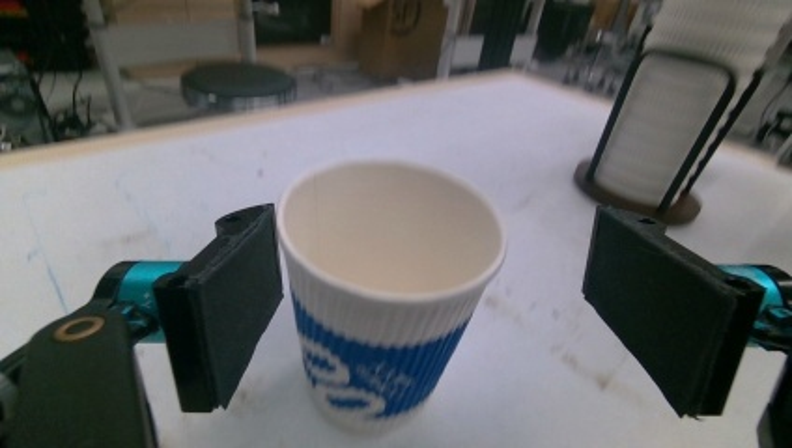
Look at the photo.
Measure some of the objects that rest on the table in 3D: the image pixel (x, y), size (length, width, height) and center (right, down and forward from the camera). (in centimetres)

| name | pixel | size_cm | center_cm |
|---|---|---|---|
| blue and white paper cup | [389, 264] | [7.4, 7.4, 9.1] | [-0.6, 3.6, 16.4] |

